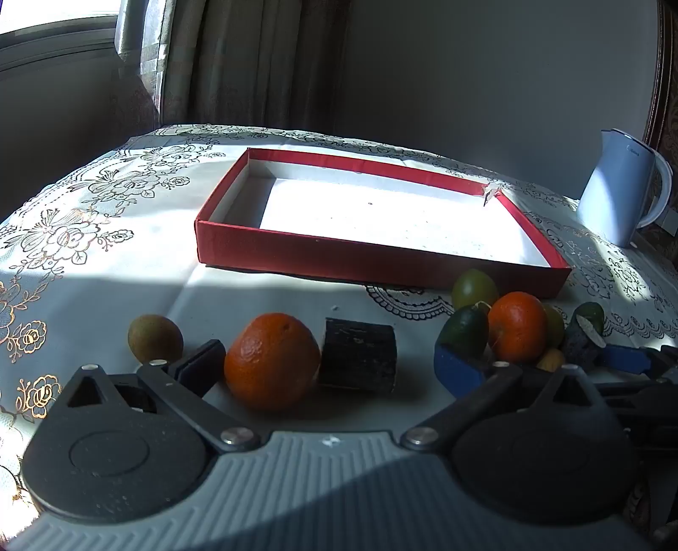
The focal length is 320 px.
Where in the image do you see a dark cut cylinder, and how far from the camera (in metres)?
(360,354), 0.132 metres

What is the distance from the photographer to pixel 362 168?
355mm

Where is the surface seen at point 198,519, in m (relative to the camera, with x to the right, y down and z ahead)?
(-0.020, 0.039, 0.034)

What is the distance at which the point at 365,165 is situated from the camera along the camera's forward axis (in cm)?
35.5

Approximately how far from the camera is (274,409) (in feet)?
0.391

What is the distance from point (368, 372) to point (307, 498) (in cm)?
9.3

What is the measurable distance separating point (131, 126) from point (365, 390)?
2.423 feet

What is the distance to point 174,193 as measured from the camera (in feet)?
0.957

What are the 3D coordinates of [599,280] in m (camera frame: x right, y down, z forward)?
(0.345, 0.015, 0.294)

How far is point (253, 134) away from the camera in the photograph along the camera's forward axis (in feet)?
1.679

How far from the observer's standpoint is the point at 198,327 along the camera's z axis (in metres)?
0.164

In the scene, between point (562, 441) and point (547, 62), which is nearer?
point (562, 441)

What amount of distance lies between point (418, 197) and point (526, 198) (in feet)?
1.029

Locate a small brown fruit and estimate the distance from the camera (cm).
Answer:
[155, 339], 12.6 cm

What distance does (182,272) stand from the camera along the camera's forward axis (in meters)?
0.200

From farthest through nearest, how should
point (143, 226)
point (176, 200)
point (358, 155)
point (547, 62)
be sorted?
1. point (547, 62)
2. point (358, 155)
3. point (176, 200)
4. point (143, 226)

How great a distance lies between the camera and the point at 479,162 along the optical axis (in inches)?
45.84

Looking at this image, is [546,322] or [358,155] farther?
[358,155]

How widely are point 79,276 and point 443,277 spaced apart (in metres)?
0.263
